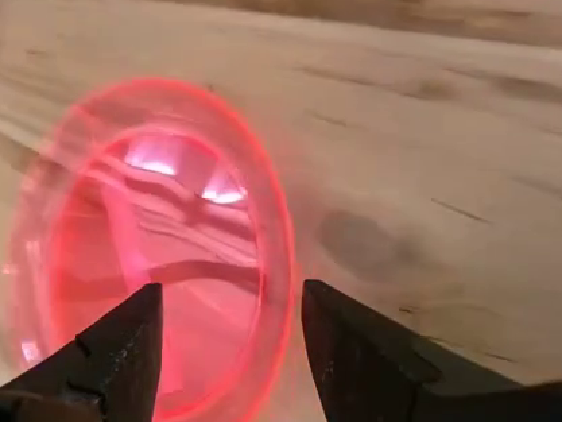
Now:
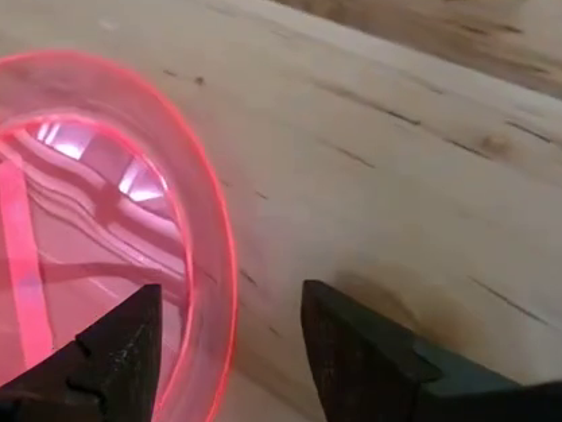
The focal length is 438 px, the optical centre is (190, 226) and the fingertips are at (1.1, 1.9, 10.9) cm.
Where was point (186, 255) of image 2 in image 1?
[258, 244]
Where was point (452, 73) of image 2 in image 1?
[396, 39]
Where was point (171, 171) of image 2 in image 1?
[237, 162]
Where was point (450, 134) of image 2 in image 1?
[403, 88]
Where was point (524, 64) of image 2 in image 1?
[451, 18]
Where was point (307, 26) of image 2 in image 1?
[283, 25]
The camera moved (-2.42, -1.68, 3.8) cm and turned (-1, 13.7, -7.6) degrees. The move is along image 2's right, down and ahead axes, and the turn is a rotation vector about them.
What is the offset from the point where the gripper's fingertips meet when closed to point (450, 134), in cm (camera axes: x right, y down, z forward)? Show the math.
Same point in image 1: (403, 88)
Lens distortion: small
Without the rotation = (403, 88) rotated by (1, -13.7, 7.6) degrees = (301, 112)
Shift in x = 301 - 450 = -149 px
Pixels from centre = 301 - 190 = 111 px
Depth = (focal length * move right - pixels from centre * move ahead) / shift = (438 * (-2.42) - 111 * 3.8) / (-149) = (-1059.96 - 421.8) / (-149) = -1481.76 / (-149) = 9.9 cm
Right of the camera = (x - centre x) * depth / focal length = (450 - 190) * 9.9 / 438 = 5.9 cm
Down from the camera = (y - centre y) * depth / focal length = (134 - 226) * 9.9 / 438 = -2.1 cm
From the fingertips = (right, down, depth) - fingertips = (5.9, -2.1, 9.9) - (1.1, 1.9, 10.9) = (4.8, -4.0, -1.0) cm
Would closing now pinch that exact spot? no
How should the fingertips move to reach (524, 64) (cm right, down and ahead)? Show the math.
Same point in image 1: (451, 18)
Lens distortion: small
Without the rotation = (451, 18) rotated by (1, -13.7, 7.6) degrees = (348, 58)
Shift in x = 348 - 524 = -176 px
Pixels from centre = 348 - 190 = 158 px
Depth = (focal length * move right - pixels from centre * move ahead) / shift = (438 * (-2.42) - 158 * 3.8) / (-176) = (-1059.96 - 600.4) / (-176) = -1660.36 / (-176) = 9.4 cm
Right of the camera = (x - centre x) * depth / focal length = (524 - 190) * 9.4 / 438 = 7.2 cm
Down from the camera = (y - centre y) * depth / focal length = (64 - 226) * 9.4 / 438 = -3.5 cm
From the fingertips = (right, down, depth) - fingertips = (7.2, -3.5, 9.4) - (1.1, 1.9, 10.9) = (6.1, -5.4, -1.5) cm
Would closing now pinch that exact spot? no
